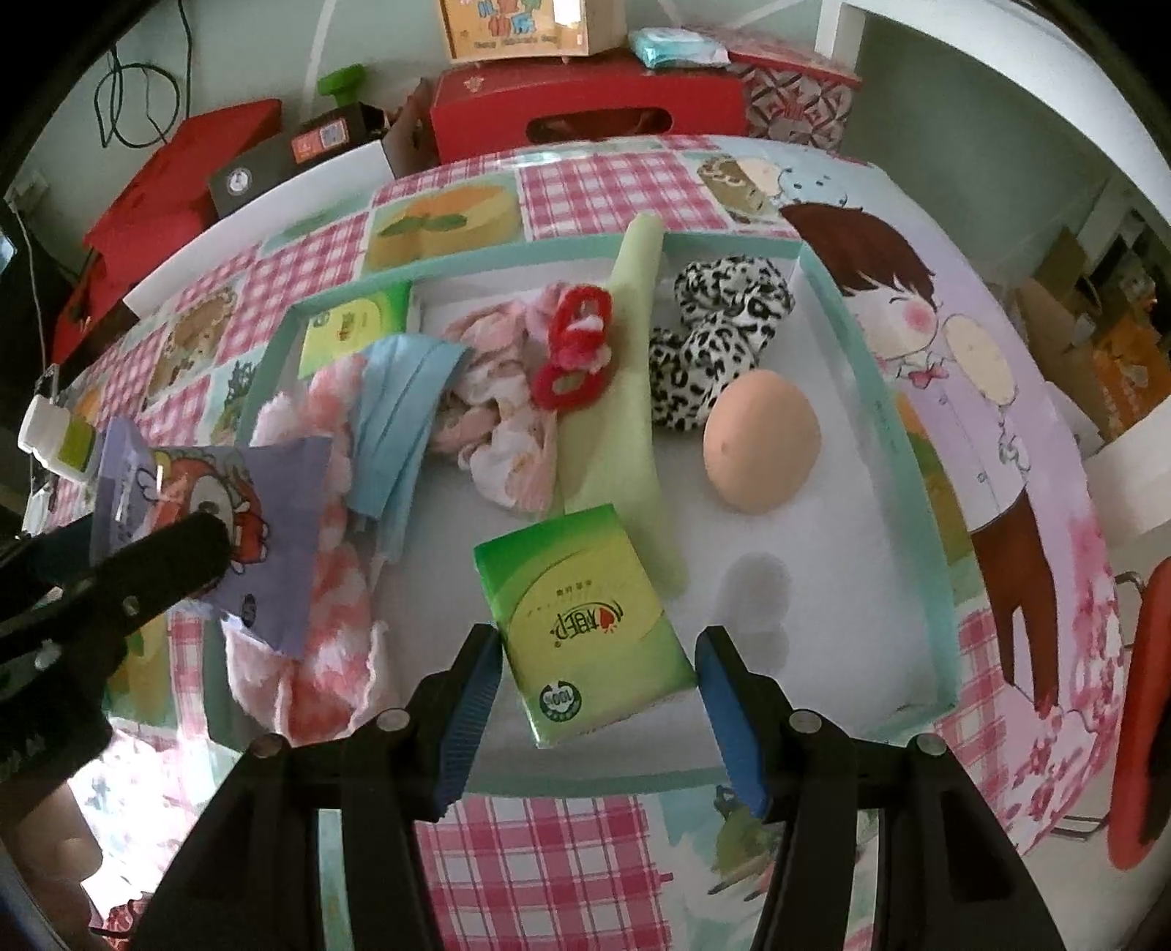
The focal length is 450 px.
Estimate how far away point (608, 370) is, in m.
0.161
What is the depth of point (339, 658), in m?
0.132
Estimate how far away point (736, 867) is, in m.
0.120
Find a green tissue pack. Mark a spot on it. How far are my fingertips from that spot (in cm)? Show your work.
Where the fingertips would meet: at (596, 639), depth ≈ 12.9 cm
Green tissue pack: at (591, 645), depth ≈ 11.3 cm
Ahead = object depth − fingertip depth = 11.3 − 12.9 = -1.6 cm
Right of the fingertips ≈ -0.1 cm
Down from the fingertips ≈ -0.3 cm
Distance = √(ahead² + right² + down²) = √((-1.6)² + (-0.1)² + (-0.3)²) = 1.6 cm
